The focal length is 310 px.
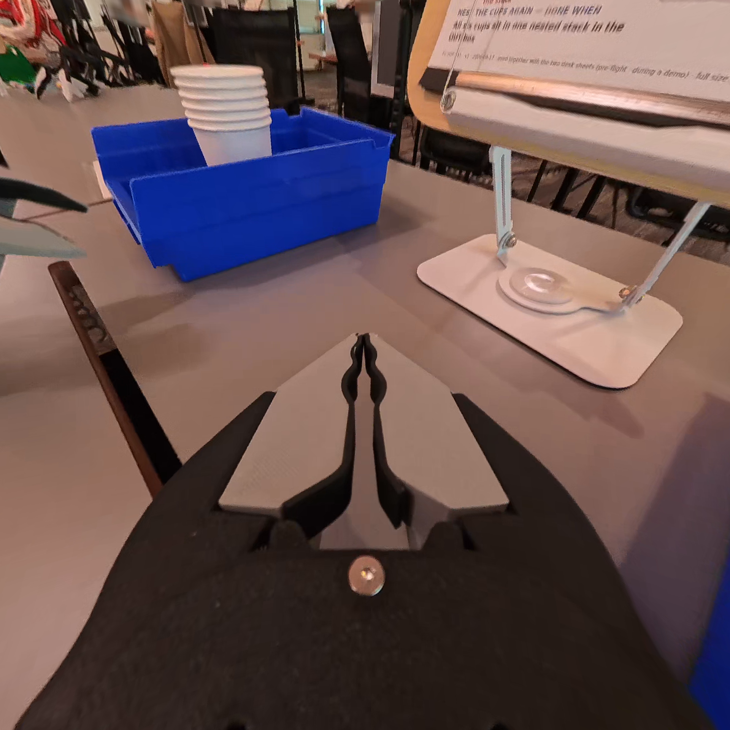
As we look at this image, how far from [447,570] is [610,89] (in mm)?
261

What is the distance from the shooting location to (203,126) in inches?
12.59

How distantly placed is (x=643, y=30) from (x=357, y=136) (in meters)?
0.299

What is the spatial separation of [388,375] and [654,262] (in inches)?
17.92

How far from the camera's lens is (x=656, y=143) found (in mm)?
153

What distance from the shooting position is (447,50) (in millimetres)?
237

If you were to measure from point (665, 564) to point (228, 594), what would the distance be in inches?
8.76

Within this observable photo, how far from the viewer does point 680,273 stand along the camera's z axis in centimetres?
35.6

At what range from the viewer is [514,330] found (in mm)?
278

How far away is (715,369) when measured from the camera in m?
0.255

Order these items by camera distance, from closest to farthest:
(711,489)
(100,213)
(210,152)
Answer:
1. (711,489)
2. (210,152)
3. (100,213)

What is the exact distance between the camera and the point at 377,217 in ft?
1.403

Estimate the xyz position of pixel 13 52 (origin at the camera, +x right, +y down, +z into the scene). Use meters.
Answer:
(-1.731, -1.540, 1.508)

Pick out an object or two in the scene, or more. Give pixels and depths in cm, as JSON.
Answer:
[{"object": "bin", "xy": [253, 221], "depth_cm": 31.9}, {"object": "printed sheet", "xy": [573, 47], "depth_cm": 18.3}]

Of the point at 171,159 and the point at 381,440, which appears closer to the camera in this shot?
the point at 381,440

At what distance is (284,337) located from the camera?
10.65 inches

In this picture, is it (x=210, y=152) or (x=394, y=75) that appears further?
(x=394, y=75)

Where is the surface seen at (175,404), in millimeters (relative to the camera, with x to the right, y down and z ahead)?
(-137, 28, 221)
